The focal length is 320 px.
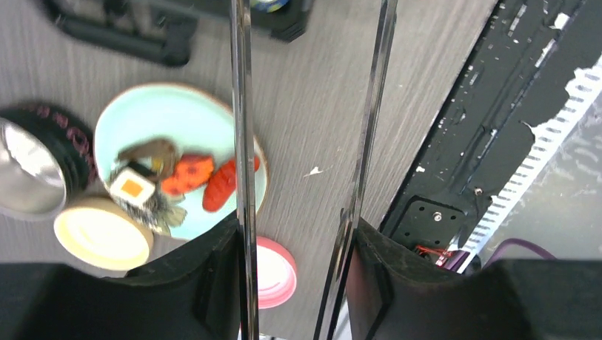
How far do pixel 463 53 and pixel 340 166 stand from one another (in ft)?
0.542

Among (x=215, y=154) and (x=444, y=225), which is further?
(x=444, y=225)

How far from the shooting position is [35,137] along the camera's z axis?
301 mm

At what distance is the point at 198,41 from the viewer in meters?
0.311

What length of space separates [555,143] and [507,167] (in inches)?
1.97

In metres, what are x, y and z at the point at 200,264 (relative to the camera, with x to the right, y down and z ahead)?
(-0.025, 0.023, 0.078)

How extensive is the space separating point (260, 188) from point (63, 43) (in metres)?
0.247

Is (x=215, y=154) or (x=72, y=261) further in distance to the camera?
(x=72, y=261)

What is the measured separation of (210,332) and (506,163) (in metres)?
0.365

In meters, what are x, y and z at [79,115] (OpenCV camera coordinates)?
(-0.249, -0.061, 0.357)

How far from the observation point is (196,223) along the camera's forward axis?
403mm

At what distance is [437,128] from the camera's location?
1.103ft

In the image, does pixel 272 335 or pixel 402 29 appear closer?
pixel 402 29

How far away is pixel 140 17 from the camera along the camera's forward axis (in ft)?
0.951

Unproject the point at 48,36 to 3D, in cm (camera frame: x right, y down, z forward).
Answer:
(-25.2, -13.3, 31.8)

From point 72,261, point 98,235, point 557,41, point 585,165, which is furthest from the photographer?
point 72,261

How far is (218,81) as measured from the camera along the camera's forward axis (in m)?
0.328

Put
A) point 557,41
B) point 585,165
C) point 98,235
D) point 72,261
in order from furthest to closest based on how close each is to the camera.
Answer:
1. point 72,261
2. point 98,235
3. point 585,165
4. point 557,41

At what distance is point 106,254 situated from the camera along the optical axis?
44.1cm

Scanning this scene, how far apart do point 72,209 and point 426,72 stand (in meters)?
0.429

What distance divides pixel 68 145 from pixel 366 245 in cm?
35.1

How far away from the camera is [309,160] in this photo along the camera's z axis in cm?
36.4

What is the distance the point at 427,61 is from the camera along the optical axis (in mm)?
305
